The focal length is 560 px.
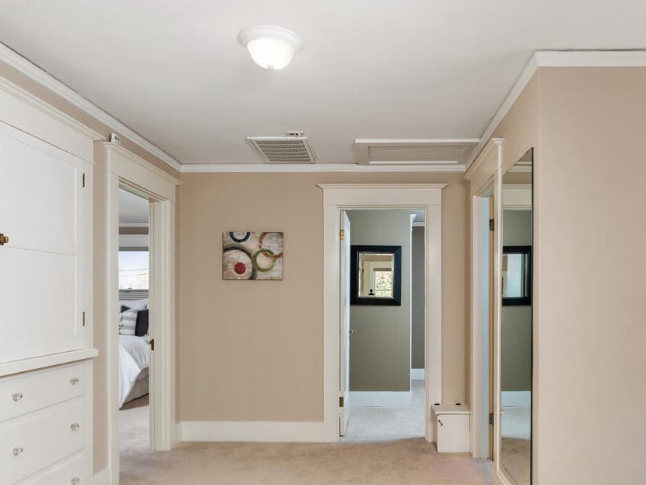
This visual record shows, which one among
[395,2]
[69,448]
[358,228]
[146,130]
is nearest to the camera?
[395,2]

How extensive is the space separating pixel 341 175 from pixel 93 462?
2831 millimetres

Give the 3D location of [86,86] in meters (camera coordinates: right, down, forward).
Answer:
(-1.26, -0.82, 3.24)

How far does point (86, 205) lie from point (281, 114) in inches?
49.7

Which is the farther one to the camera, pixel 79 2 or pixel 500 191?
pixel 500 191

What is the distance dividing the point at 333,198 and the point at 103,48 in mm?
2385

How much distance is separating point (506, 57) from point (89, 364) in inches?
111

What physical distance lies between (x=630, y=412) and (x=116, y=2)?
2773 mm

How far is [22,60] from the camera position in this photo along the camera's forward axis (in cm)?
286

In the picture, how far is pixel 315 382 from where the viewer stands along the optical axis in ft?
15.3

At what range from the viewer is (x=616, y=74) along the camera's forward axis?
2.54 meters

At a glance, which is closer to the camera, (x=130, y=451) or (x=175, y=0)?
(x=175, y=0)

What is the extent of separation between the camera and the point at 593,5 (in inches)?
84.2

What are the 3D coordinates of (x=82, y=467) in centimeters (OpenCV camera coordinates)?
(-136, 128, 320)

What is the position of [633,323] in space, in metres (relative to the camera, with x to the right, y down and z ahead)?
(1.44, 0.37, 2.43)

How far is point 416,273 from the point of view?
26.0ft

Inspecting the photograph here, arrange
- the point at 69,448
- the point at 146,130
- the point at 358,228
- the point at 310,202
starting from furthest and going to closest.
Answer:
1. the point at 358,228
2. the point at 310,202
3. the point at 146,130
4. the point at 69,448

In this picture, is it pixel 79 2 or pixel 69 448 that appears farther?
pixel 69 448

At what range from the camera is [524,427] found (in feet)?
8.84

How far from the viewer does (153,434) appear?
451 cm

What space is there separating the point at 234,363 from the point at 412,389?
3.30 m

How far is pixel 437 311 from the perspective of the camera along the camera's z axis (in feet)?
15.1

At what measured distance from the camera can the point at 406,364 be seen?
21.6ft
